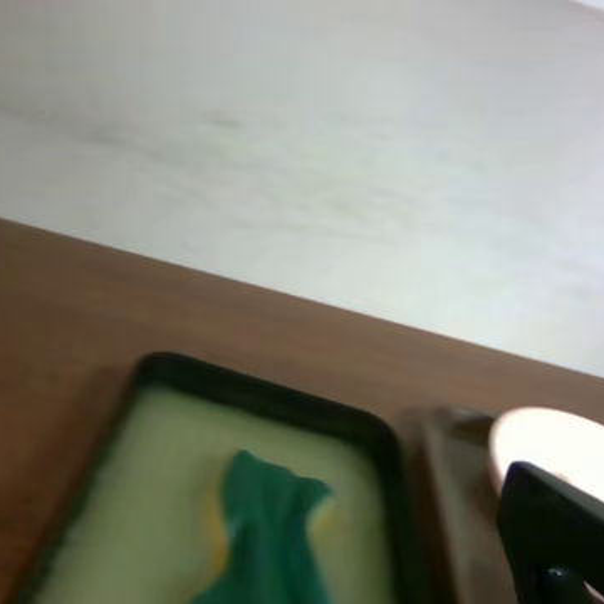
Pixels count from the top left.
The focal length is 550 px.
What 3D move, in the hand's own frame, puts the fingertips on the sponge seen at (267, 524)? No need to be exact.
Right 0.02 m; down 0.16 m; forward 0.14 m.

